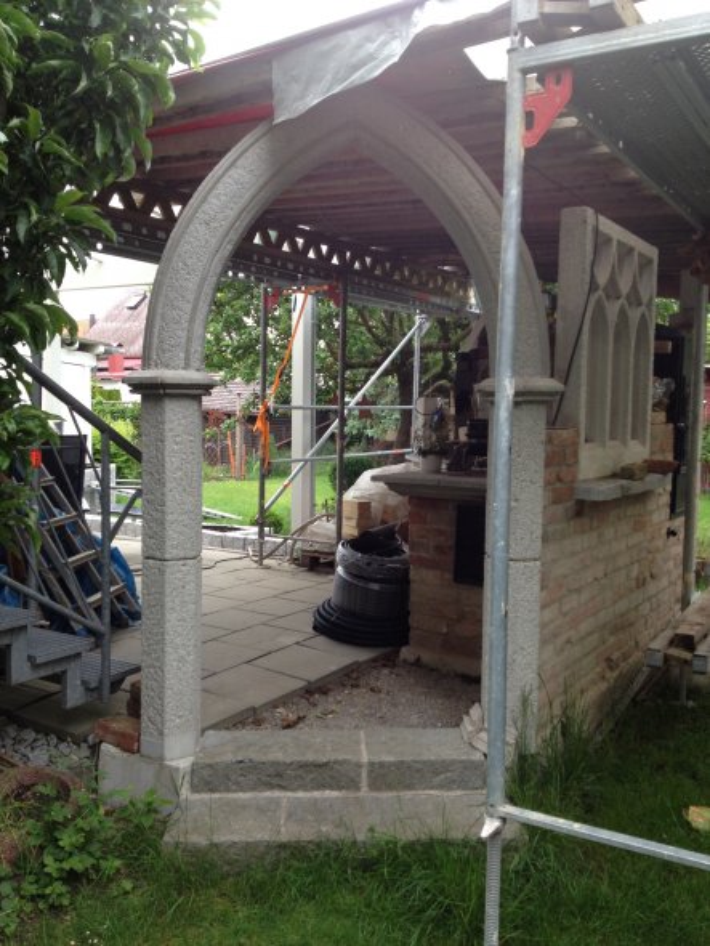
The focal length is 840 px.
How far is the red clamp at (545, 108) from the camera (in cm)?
240.8
